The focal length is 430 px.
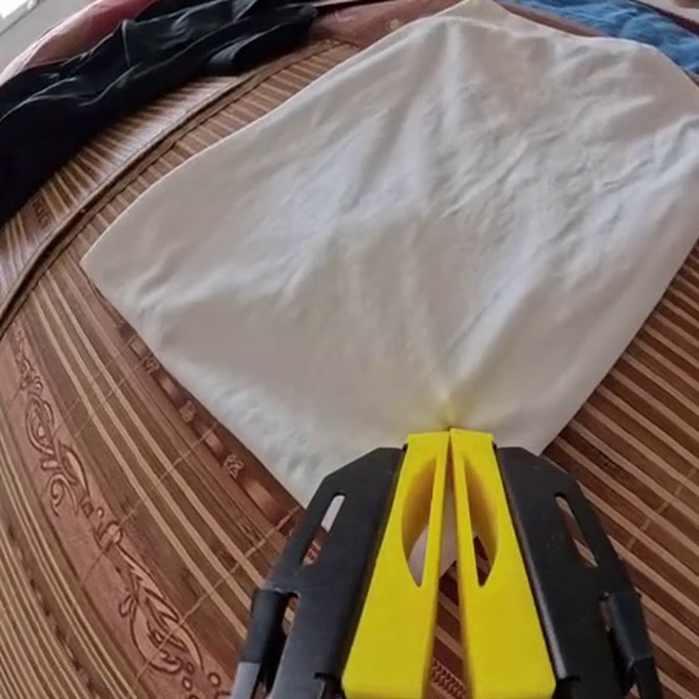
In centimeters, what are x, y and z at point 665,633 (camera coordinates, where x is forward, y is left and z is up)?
(17.5, -18.7, -16.7)

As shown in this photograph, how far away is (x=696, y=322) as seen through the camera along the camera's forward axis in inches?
10.34

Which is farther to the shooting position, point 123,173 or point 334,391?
point 123,173

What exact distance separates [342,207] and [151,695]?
399mm

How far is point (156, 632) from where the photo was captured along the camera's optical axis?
0.259 m

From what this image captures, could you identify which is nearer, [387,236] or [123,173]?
[387,236]

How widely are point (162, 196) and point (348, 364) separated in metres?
0.263

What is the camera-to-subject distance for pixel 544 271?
0.280 m

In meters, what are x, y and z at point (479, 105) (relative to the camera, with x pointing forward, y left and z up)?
(0.383, -0.113, 0.242)

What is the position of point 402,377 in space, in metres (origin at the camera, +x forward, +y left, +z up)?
(0.273, -0.033, -0.018)

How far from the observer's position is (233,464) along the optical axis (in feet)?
0.992

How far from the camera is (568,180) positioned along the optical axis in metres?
0.317

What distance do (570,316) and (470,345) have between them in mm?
72

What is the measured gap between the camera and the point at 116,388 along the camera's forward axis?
365mm

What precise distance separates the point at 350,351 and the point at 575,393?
14.9 cm

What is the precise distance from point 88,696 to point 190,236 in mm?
392

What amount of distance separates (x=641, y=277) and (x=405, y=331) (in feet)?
0.578

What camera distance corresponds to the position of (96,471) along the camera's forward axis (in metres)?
0.333

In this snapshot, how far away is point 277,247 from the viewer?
0.345 meters

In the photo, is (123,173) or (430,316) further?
(123,173)

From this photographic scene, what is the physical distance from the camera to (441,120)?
38.1cm
